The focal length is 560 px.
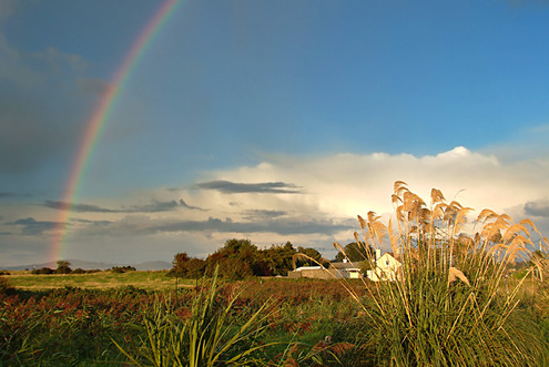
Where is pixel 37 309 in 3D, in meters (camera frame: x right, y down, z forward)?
(-3.86, 2.08, 9.40)

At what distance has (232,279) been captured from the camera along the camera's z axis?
73.2 ft

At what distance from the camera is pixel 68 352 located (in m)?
7.45

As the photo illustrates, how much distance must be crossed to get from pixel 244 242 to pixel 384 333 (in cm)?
3938

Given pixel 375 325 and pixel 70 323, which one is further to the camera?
pixel 70 323

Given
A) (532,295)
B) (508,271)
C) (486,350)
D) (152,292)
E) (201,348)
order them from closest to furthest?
(201,348) → (486,350) → (508,271) → (532,295) → (152,292)

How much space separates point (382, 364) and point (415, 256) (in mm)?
1623

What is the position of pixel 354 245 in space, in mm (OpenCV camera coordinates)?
(1235, 965, 8483)

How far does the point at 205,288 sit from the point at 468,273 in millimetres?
3739

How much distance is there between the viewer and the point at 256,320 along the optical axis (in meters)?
6.04

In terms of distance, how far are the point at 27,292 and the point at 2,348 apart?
260 inches

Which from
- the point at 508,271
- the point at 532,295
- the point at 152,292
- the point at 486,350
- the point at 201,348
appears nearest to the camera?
the point at 201,348

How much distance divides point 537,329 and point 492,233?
1.53 meters

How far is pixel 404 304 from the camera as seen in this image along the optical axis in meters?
7.25

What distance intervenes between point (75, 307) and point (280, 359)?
543 centimetres

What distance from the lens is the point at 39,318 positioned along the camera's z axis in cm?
860

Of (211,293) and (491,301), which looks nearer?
(211,293)

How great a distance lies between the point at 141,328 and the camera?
217 inches

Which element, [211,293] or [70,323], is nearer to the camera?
[211,293]

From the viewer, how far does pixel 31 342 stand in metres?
7.42

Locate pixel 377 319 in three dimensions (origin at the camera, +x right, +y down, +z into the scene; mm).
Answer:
(1425, 1888, 7529)

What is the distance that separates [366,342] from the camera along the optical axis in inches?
294

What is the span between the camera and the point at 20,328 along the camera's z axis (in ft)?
26.3
